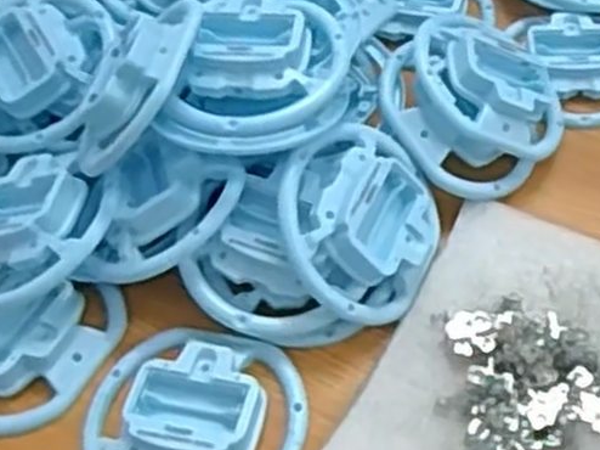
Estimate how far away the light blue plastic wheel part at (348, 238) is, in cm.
47.4
